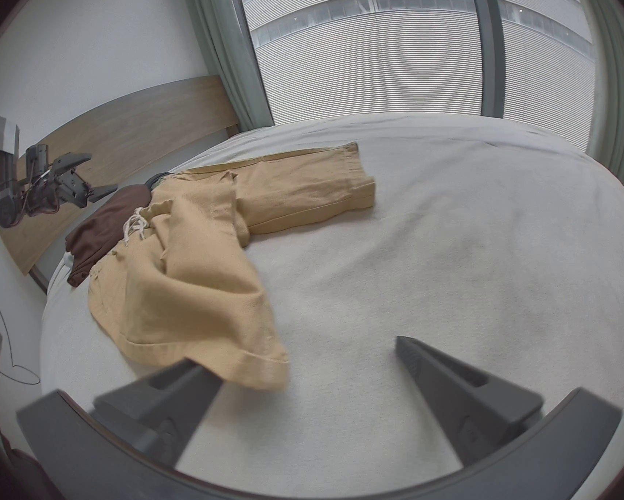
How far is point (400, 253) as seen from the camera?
13.2 cm

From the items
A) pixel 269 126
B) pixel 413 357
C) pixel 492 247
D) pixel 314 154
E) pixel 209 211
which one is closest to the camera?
pixel 413 357

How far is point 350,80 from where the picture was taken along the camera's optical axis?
84.6 cm

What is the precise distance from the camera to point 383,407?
6.9cm

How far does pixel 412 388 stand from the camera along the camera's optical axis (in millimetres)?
71

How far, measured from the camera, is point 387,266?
0.13 meters

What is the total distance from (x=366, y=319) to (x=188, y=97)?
55.16 inches

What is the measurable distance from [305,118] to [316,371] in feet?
4.48

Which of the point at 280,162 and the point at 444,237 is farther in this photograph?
the point at 280,162

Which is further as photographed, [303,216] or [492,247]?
[303,216]

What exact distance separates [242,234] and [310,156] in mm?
227

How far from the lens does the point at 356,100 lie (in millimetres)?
916

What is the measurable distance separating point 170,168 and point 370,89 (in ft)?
3.96

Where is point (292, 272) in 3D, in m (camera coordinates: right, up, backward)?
(-0.015, -0.018, -0.146)

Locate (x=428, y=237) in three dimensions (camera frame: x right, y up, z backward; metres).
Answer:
(0.093, 0.009, -0.135)

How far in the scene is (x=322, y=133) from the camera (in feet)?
1.68

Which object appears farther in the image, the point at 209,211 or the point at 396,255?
the point at 209,211

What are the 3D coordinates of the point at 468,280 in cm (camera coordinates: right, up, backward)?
(10.1, -2.1, -10.0)

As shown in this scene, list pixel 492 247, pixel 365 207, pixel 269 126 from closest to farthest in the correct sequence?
pixel 492 247 < pixel 365 207 < pixel 269 126

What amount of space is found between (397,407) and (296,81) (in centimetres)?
143.7

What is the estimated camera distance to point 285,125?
981 mm

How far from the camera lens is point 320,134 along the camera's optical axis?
509 mm

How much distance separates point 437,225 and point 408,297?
0.256 ft
